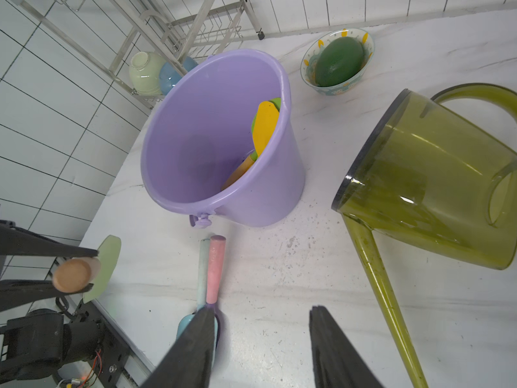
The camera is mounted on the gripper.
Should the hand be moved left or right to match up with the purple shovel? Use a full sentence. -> To line up with the purple shovel, the gripper must shift left.
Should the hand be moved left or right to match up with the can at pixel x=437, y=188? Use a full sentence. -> To line up with the can, the gripper must shift right.
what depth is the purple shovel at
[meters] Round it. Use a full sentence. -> Measured from the camera, the purple shovel is 0.35 m away.
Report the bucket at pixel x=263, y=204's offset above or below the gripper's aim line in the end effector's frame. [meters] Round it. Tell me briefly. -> Move the gripper 0.05 m down.
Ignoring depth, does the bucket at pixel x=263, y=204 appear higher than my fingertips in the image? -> Yes.
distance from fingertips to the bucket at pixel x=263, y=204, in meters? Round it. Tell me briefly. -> Straight-line range from the fingertips to the bucket: 0.19 m.
